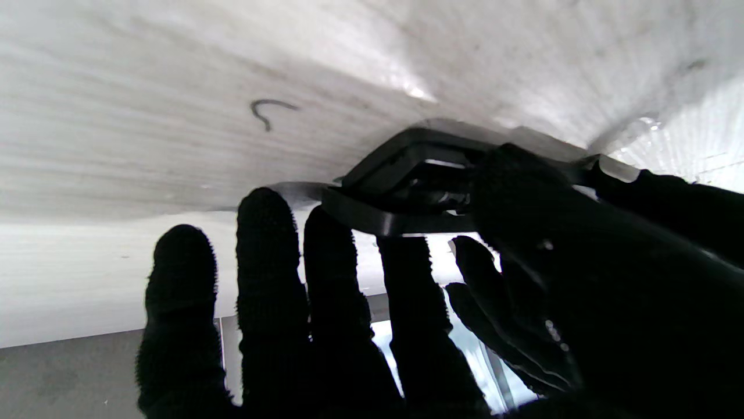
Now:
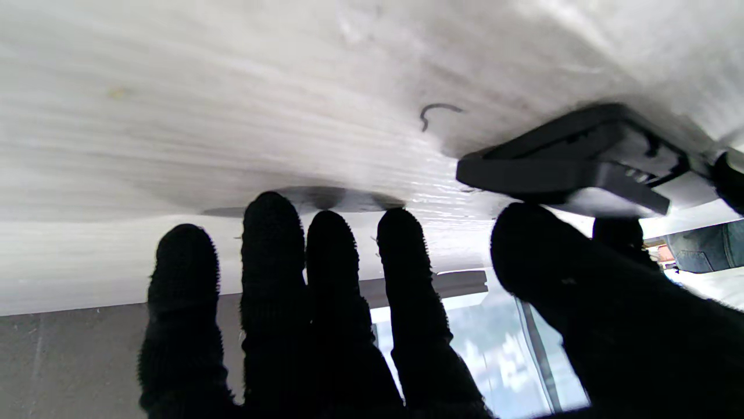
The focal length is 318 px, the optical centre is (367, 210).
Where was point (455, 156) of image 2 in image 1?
[325, 160]
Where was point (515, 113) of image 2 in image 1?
[361, 113]
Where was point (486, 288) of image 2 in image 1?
hidden
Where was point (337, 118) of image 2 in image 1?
[155, 113]
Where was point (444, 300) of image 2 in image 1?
hidden
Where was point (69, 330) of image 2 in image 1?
out of view
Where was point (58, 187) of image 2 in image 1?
out of view
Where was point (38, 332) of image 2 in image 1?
out of view
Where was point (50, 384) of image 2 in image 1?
out of view
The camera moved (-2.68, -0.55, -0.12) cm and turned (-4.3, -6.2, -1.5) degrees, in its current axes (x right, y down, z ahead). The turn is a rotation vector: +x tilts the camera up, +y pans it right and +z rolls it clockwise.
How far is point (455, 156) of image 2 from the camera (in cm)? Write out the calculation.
Same point in image 1: (325, 160)
Lens distortion: small
Without the rotation = (325, 160) rotated by (4.3, 6.2, 1.5) degrees = (361, 135)
Shift in x = 361 - 455 = -94 px
Pixels from centre = 361 - 367 = -6 px
Depth = (focal length * move right - pixels from centre * move ahead) / shift = (318 * (-2.68) - (-6) * (-0.12)) / (-94) = (-852.24 - 0.72) / (-94) = -852.96 / (-94) = 9.1 cm
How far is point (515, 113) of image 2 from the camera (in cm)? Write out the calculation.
Same point in image 1: (361, 113)
Lens distortion: small
Without the rotation = (361, 113) rotated by (4.3, 6.2, 1.5) degrees = (399, 86)
Shift in x = 399 - 515 = -116 px
Pixels from centre = 399 - 367 = 32 px
Depth = (focal length * move right - pixels from centre * move ahead) / shift = (318 * (-2.68) - 32 * (-0.12)) / (-116) = (-852.24 - (-3.84)) / (-116) = -848.4 / (-116) = 7.3 cm
